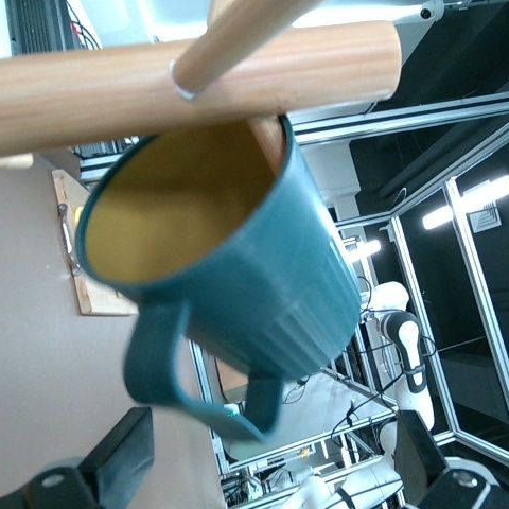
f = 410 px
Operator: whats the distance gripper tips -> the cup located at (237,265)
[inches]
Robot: 3.0
